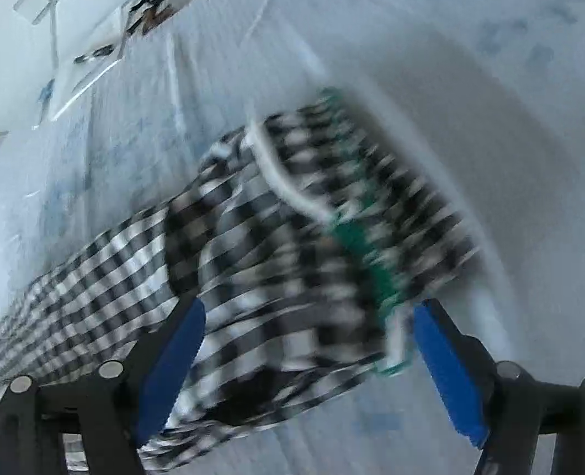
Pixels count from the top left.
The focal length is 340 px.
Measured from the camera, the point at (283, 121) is 17.4 cm away.
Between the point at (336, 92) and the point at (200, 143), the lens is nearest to the point at (336, 92).
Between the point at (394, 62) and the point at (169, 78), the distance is 22.3 cm.
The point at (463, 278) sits 15.5 cm from the camera.
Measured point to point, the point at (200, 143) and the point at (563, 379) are 28.8 cm apart.
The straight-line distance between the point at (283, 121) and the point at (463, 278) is 12.4 cm.
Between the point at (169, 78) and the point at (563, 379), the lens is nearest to the point at (563, 379).
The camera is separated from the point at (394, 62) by 20.0 cm.
